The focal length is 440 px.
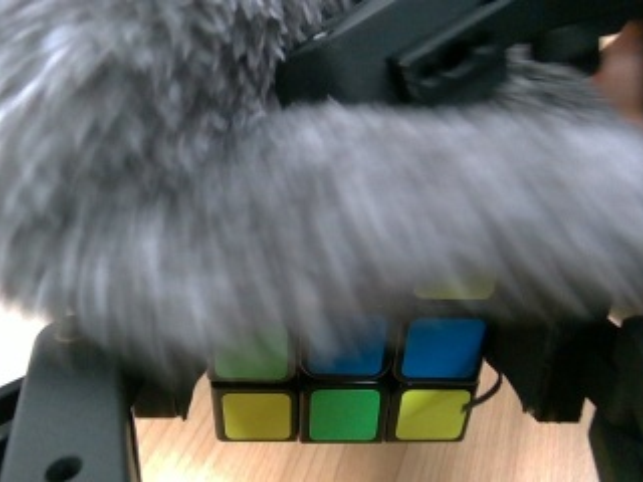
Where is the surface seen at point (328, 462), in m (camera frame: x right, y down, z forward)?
(0.002, 0.080, 0.156)

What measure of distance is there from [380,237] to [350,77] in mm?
31

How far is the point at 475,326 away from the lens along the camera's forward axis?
94 mm

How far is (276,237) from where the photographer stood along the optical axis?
0.069 meters

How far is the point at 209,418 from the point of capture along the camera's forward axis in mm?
169

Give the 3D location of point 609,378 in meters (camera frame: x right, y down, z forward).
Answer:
(0.047, 0.023, 0.074)

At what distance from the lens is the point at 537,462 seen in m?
0.153

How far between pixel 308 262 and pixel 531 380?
52 mm

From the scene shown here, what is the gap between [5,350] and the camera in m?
0.197

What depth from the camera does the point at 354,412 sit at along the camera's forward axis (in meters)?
0.101

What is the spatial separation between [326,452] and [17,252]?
4.99 inches

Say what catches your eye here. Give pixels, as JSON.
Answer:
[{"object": "cloth", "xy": [272, 201]}]

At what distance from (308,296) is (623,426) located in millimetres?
54

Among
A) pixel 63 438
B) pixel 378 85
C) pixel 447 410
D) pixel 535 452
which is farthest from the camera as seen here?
pixel 535 452

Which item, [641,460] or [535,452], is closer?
[641,460]

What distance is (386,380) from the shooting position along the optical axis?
98 mm

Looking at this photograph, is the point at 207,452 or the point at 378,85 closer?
the point at 378,85

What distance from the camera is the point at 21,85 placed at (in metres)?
0.068
